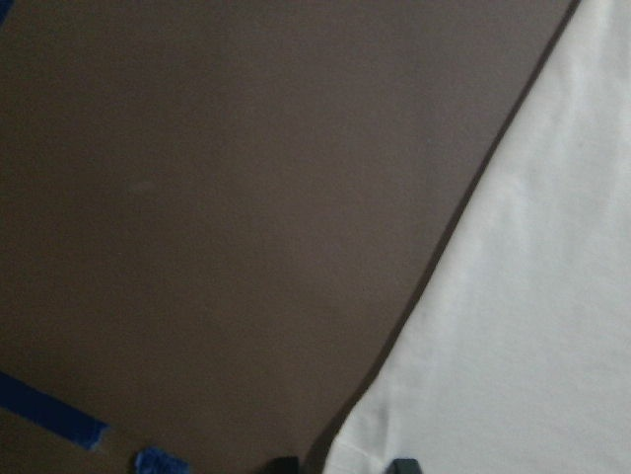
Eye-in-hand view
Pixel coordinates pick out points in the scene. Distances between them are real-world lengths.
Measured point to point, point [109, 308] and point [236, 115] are 7 cm apart.
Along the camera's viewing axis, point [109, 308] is 15 cm out.
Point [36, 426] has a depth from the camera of 14 cm.
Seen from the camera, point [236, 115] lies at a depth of 15 cm.
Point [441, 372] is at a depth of 15 cm.
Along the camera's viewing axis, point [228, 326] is 15 cm out.
